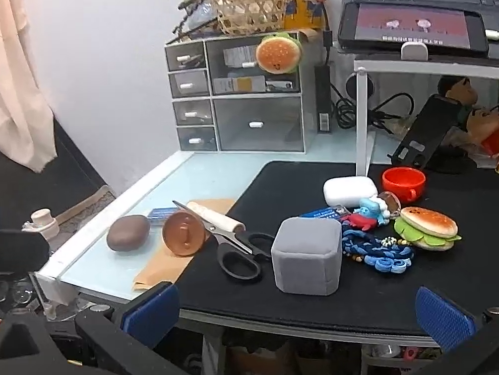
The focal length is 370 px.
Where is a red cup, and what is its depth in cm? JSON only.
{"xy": [404, 183], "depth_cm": 40.4}
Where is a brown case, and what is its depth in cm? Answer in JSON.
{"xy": [128, 232], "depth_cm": 35.1}
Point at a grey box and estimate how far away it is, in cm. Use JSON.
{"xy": [307, 256], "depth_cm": 26.8}
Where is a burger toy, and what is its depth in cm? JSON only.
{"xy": [427, 228], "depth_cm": 29.5}
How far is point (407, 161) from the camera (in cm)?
47.3
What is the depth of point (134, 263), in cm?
34.1
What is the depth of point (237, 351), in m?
0.749
